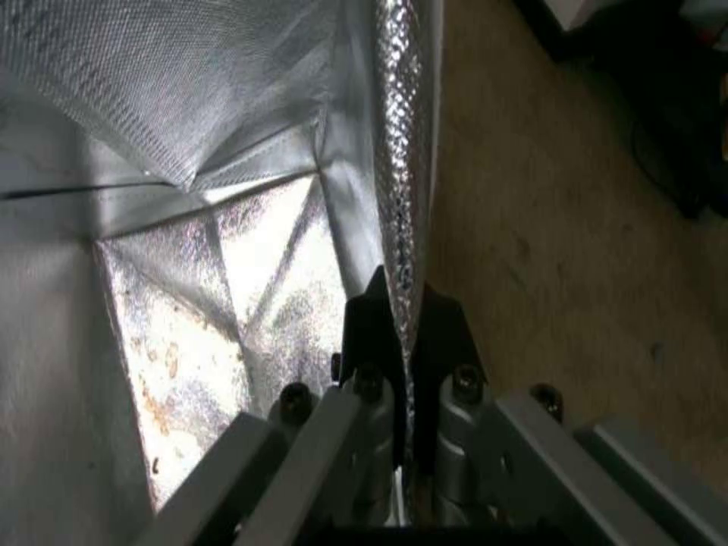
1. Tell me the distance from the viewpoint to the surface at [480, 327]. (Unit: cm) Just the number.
59
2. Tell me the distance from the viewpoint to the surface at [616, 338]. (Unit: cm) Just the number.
63
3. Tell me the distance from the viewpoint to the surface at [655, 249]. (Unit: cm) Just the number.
72
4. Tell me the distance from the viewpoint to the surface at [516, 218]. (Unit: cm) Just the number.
67
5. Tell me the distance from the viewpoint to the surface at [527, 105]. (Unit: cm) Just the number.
78
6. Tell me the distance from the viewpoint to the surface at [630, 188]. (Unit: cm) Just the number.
76
